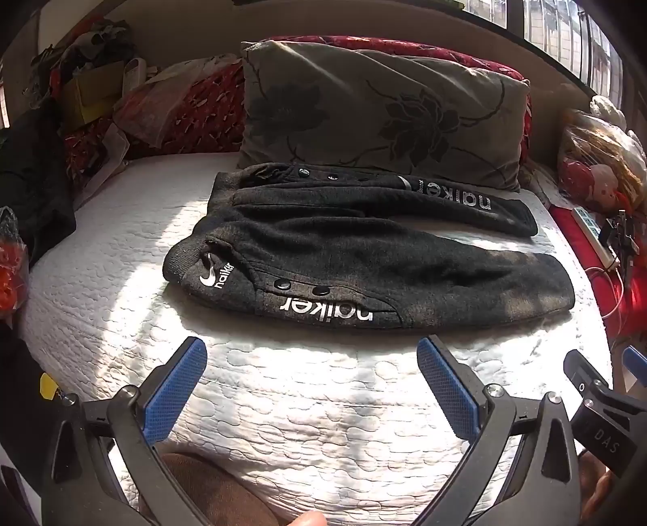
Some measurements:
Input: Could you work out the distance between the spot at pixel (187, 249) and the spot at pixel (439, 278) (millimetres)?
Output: Roughly 278 millimetres.
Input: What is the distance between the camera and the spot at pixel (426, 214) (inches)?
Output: The spot at pixel (426, 214) sits about 12.7 inches away.
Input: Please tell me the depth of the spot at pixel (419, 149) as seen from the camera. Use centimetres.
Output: Maybe 42.4 centimetres.
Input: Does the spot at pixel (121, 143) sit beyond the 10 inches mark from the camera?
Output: Yes.
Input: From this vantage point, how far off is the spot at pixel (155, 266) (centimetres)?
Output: Roughly 27.5 centimetres.
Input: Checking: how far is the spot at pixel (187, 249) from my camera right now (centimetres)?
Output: Approximately 24.7 centimetres.
